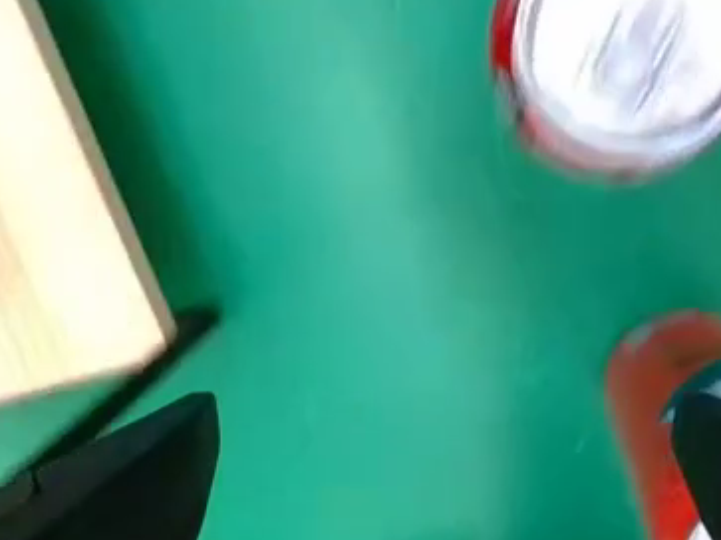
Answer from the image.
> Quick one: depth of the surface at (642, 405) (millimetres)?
about 231mm
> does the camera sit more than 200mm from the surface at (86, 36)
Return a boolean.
true
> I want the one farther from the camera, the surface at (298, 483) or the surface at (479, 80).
the surface at (298, 483)
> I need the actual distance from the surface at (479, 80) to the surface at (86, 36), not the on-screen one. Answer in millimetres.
about 187mm
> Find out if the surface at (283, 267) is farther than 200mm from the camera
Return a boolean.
true
